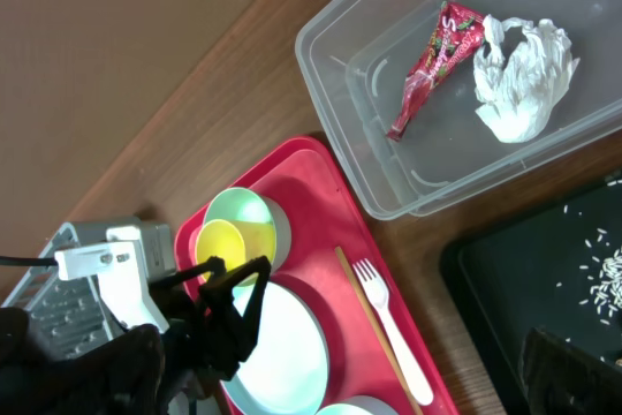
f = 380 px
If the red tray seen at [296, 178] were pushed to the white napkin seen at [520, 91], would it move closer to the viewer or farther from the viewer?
Closer
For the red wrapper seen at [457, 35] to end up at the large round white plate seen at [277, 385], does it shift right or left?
Left
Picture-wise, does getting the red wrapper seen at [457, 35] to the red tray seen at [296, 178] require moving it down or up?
Down
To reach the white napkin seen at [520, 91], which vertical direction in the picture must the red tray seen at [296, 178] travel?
Up
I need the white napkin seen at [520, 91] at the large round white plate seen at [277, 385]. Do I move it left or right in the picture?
Left
